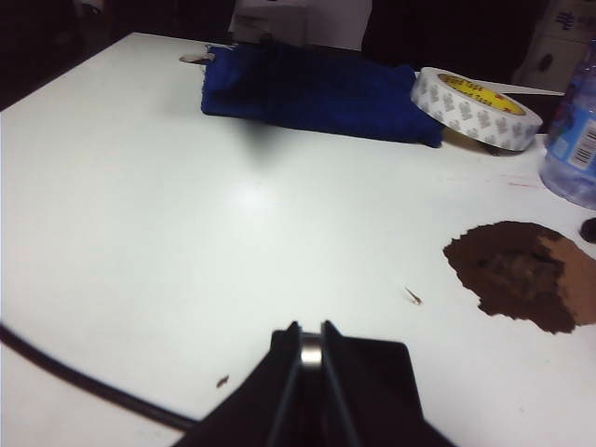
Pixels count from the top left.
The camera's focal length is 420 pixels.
sensor-to-spot at pixel (565, 357) distance (millimeters): 193
which farther the spot at pixel (40, 125) vs the spot at pixel (46, 296): spot at pixel (40, 125)
viewer distance to the spot at pixel (429, 228) (millimeters): 254
the spot at pixel (32, 358) distance from the spot at pixel (438, 367) (millimeters): 153
more remote of the spot at pixel (438, 367) and the spot at pixel (32, 358): spot at pixel (438, 367)
the spot at pixel (331, 156) depth estimate (millimeters): 304
Euclidean distance the spot at pixel (429, 228) to the spot at pixel (565, 357) (millimeters): 95
